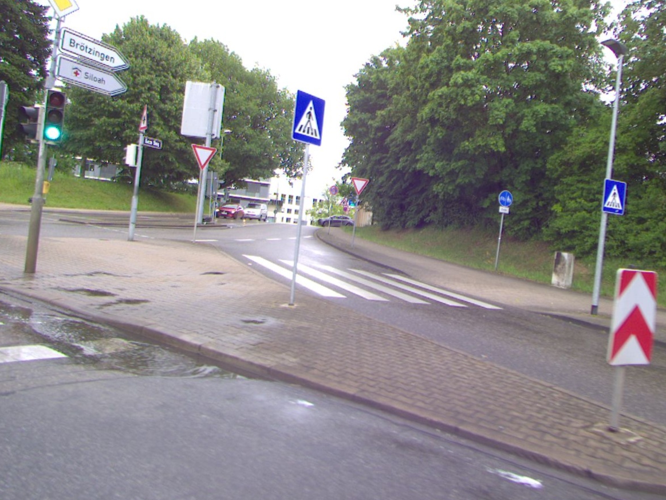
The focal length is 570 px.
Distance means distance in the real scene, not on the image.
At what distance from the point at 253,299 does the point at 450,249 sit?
2016cm

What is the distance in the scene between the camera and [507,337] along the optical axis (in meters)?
9.11

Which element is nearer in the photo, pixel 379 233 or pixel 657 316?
pixel 657 316

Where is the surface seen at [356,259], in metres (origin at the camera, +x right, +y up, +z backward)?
(0.97, -0.35, -22.29)

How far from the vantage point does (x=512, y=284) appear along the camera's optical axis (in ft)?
59.4

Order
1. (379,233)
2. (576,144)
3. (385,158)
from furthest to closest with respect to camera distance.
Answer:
(379,233) > (385,158) > (576,144)

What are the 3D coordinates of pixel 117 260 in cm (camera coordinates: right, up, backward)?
(-475, -20, -1306)

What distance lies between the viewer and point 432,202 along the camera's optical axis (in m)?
33.4

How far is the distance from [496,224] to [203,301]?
20.8 meters

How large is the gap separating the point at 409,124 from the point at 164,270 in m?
19.7

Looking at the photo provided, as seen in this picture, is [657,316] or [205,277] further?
[205,277]

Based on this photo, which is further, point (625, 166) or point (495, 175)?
point (495, 175)

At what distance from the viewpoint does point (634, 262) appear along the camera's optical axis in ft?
63.3

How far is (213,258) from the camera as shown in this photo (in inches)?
606

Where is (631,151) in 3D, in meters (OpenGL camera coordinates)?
(10.76, 3.40, -19.40)

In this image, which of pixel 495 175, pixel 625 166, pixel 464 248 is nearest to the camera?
pixel 625 166

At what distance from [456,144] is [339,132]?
15.9 m

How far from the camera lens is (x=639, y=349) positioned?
444 cm

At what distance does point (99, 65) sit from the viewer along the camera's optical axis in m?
10.5

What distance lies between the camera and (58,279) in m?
9.81

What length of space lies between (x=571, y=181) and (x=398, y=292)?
11580 millimetres

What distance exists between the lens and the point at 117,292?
30.1 feet

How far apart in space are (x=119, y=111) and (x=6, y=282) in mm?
37538
